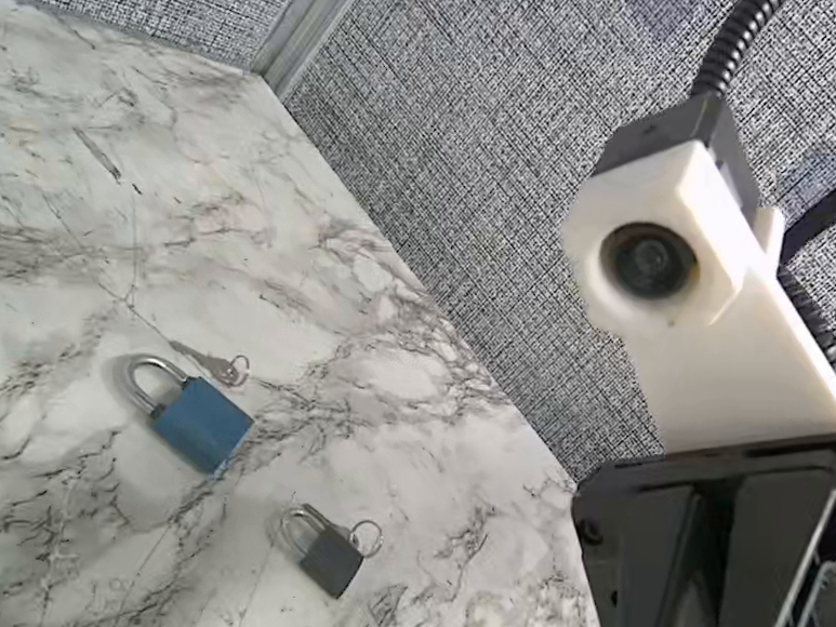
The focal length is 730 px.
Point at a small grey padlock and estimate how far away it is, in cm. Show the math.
Pixel: (330, 555)
Opposite edges: (291, 508), (360, 565)
Apparent size = sqrt((360 - 291)^2 + (565 - 508)^2) = 89 px
Physical size: about 5.1 cm
Depth = focal length * physical size / apparent size = 730 * 5.1 / 89 = 41.8 cm
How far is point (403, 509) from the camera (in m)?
0.491
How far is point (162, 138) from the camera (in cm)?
56.1
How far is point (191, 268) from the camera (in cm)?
48.6
